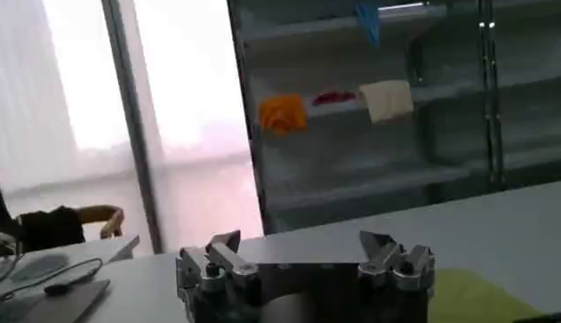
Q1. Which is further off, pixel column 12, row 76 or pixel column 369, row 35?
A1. Pixel column 12, row 76.

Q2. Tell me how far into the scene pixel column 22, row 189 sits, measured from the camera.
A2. Approximately 179 centimetres.

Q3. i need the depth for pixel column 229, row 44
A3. Approximately 171 centimetres.

